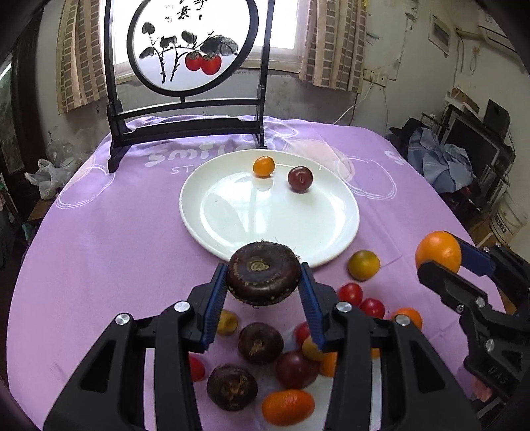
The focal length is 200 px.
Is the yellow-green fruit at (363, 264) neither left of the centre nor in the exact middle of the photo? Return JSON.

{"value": "yes"}

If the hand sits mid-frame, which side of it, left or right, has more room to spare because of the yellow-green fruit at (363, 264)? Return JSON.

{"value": "left"}

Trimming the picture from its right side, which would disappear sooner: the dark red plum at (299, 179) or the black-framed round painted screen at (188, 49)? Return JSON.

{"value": "the dark red plum"}

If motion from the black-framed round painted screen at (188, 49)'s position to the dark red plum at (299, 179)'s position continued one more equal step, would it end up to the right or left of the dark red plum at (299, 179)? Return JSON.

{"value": "right"}

